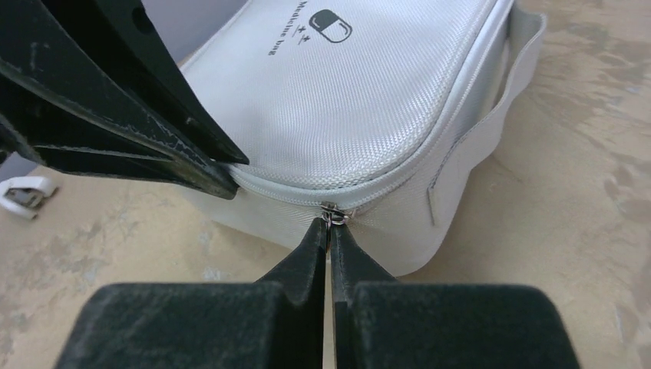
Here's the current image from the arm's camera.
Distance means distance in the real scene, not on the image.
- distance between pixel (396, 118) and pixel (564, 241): 15 cm
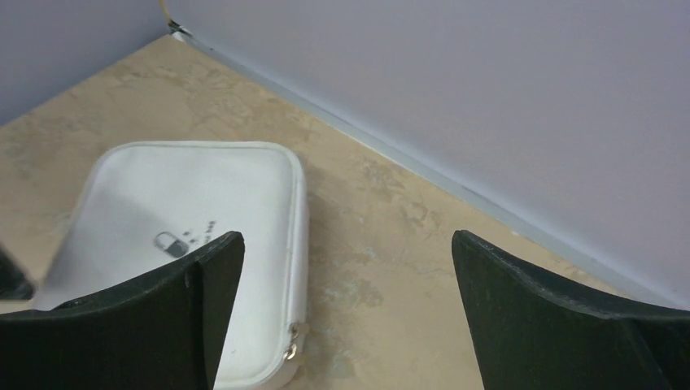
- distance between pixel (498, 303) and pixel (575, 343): 4 cm
